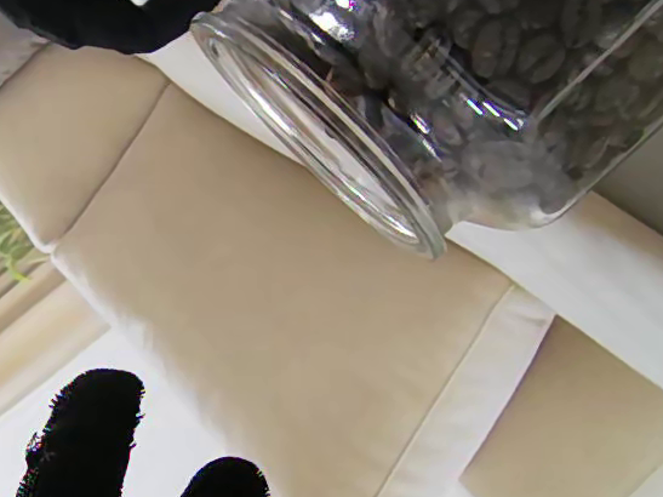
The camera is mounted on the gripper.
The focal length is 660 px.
Is pixel 524,244 more in the foreground than pixel 28,104?
Answer:
yes
distance camera pixel 600,302
Answer:
17.7 inches
What is the Euclidean distance between pixel 464,457 and pixel 487,23?
Answer:
12.7 inches
How do pixel 149,344 and pixel 5,58 compare, which is closer to the camera?
Answer:
pixel 149,344
Work out how far pixel 464,457 is from the camera's viewpoint.
Answer:
16.6 inches
From this vantage point, how far off is pixel 487,23?
Answer:
6.0 inches
